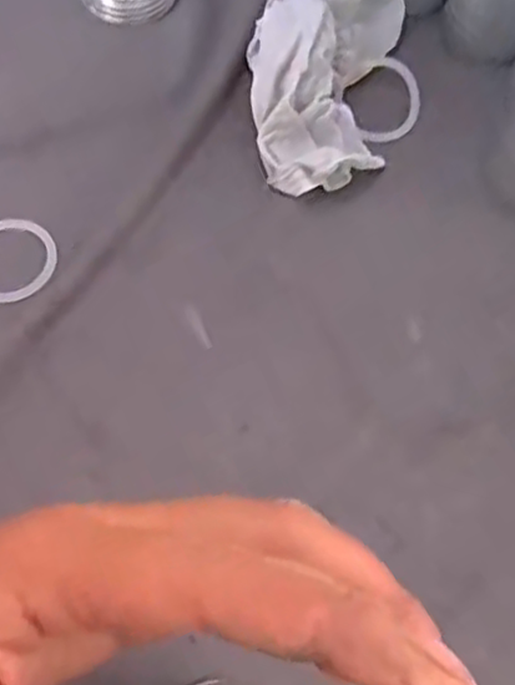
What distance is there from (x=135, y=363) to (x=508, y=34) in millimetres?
300

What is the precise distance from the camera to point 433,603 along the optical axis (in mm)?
387

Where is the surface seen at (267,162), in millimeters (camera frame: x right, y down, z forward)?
(4, -106, 457)

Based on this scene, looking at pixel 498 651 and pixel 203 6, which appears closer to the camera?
pixel 498 651

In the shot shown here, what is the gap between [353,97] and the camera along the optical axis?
48.8 cm

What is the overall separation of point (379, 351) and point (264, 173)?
125 mm

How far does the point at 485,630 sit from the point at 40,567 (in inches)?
10.88

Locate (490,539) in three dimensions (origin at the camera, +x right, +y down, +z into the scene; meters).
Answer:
(0.115, 0.099, 0.400)

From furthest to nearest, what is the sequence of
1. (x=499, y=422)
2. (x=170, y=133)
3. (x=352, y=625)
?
(x=170, y=133) > (x=499, y=422) > (x=352, y=625)

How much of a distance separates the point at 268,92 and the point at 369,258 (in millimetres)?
115

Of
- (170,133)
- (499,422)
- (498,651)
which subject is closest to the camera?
(498,651)

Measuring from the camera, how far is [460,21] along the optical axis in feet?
1.65

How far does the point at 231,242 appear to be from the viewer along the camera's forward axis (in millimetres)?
445

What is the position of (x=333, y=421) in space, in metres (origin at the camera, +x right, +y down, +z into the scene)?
(0.040, 0.043, 0.422)

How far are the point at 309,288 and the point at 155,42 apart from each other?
19.8 cm

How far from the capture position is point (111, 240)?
43.3cm

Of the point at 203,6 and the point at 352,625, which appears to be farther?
the point at 203,6

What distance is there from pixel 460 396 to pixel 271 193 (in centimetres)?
15.8

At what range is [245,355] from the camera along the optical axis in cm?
42.2

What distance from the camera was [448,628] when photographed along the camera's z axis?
382 millimetres

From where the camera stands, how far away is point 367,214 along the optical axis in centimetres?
46.4

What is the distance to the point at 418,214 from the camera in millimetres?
466

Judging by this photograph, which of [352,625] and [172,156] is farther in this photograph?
[172,156]
